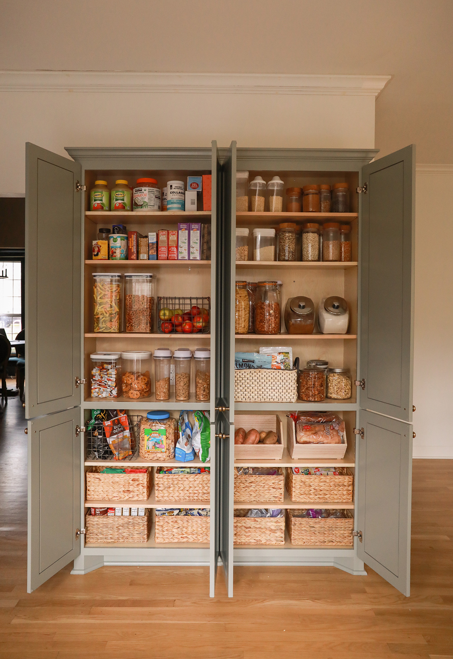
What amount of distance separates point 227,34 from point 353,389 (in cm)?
206

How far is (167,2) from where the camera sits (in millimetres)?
1993

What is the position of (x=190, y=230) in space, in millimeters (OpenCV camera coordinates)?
(-200, -540, 2293)

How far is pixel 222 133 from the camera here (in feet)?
8.71

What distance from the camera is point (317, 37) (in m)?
2.24

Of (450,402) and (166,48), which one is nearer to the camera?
(166,48)

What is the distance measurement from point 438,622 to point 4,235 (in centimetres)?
836

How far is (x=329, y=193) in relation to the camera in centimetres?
236

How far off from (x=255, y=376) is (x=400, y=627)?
1366 mm

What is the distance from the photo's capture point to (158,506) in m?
2.30

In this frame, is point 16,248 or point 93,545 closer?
point 93,545

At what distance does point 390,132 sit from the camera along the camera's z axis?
131 inches

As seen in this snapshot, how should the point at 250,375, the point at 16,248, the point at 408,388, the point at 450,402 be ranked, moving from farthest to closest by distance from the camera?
the point at 16,248
the point at 450,402
the point at 250,375
the point at 408,388

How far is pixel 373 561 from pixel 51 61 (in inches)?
133

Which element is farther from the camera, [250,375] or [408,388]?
[250,375]

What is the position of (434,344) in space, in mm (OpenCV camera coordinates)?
(2149, 160, 4316)

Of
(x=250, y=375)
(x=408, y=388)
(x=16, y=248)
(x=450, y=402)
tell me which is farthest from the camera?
(x=16, y=248)

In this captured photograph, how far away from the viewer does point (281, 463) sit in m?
2.35

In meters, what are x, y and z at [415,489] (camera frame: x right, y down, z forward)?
(1.61, 1.36, 3.56)

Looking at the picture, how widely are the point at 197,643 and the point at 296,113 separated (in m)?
2.94

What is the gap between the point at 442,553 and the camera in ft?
8.45

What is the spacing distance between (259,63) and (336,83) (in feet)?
1.70

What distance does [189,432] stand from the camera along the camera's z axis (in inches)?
94.6
